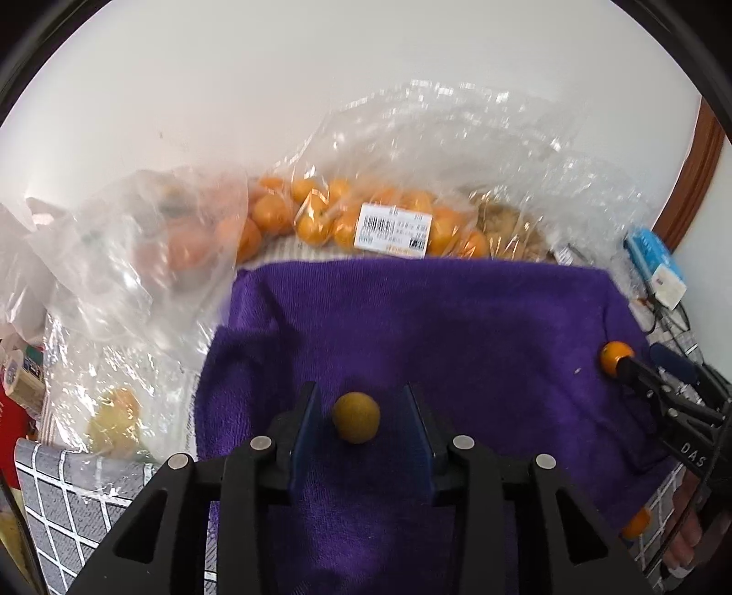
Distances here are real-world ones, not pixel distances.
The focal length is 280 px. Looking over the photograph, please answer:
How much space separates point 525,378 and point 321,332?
0.14 m

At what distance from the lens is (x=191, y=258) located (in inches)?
6.12

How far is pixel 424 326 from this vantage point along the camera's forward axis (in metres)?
0.18

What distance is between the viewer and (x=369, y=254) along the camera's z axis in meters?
0.22

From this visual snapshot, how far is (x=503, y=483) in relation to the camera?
6.2cm

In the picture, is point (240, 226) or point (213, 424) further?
point (240, 226)

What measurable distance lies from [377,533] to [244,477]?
9.0cm

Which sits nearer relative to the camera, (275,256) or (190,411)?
(190,411)

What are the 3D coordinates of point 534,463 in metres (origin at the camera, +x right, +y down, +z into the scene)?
(0.051, 0.043, 0.063)

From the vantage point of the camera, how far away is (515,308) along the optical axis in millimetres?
200

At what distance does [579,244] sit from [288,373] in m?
0.30

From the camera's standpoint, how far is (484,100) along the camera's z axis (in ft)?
0.64

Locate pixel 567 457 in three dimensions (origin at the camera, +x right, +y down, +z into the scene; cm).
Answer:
(13.7, 9.3, 13.2)

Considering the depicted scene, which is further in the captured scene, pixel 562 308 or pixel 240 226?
pixel 562 308

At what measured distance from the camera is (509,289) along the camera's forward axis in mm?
196

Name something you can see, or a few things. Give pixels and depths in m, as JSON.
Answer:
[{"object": "purple towel", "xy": [458, 330], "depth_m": 0.185}, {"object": "small dull yellow-brown round fruit", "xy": [356, 418], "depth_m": 0.127}]

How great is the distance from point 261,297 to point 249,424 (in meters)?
0.07

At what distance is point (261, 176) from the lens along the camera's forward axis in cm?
22.0
